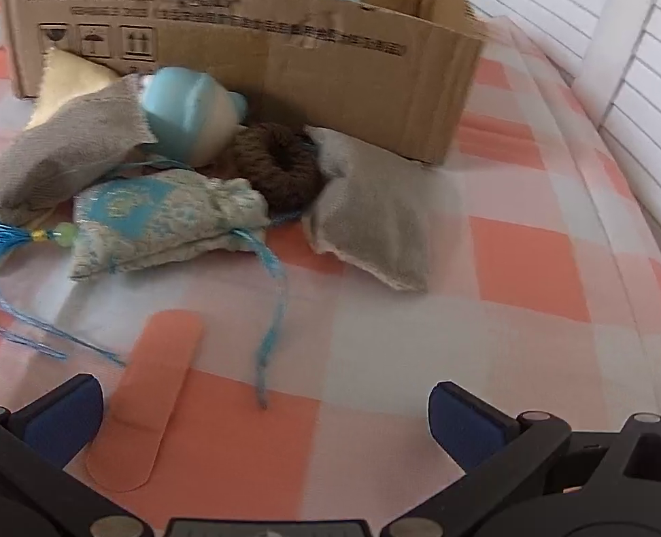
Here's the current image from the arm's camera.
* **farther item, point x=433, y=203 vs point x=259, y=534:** point x=433, y=203
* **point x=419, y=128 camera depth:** 9.6 inches
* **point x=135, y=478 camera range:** 5.0 inches
